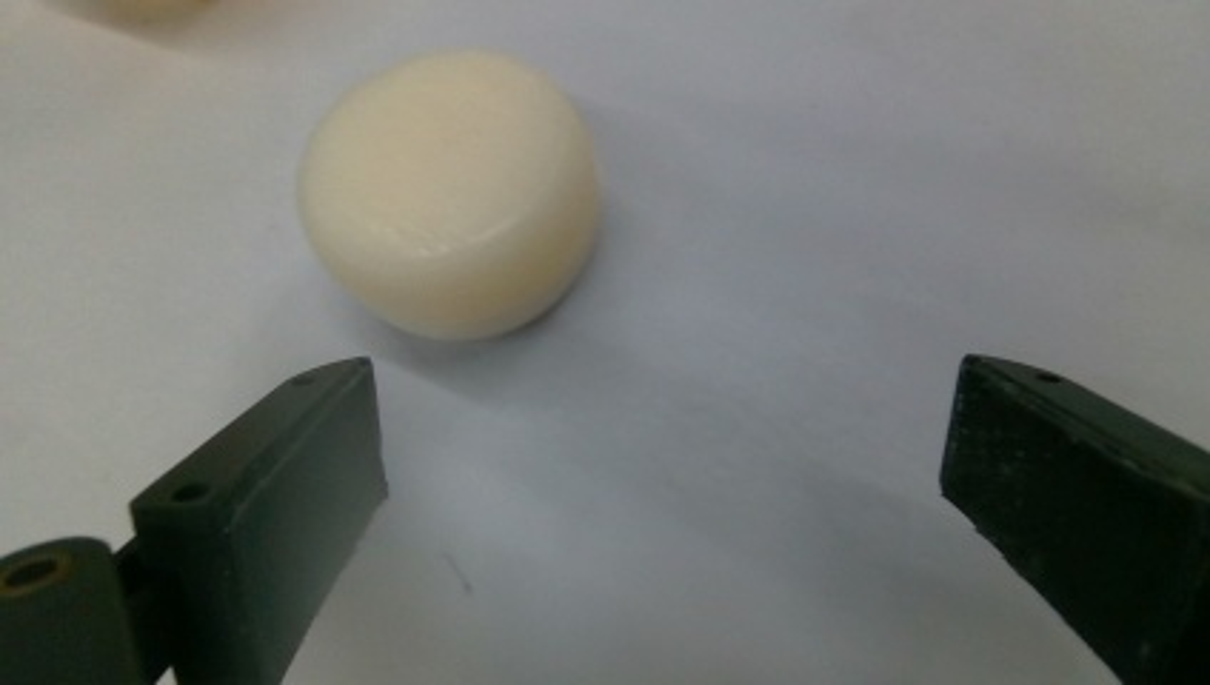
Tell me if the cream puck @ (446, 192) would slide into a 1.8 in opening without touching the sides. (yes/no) No.
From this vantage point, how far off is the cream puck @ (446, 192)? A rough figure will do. ~13 cm.
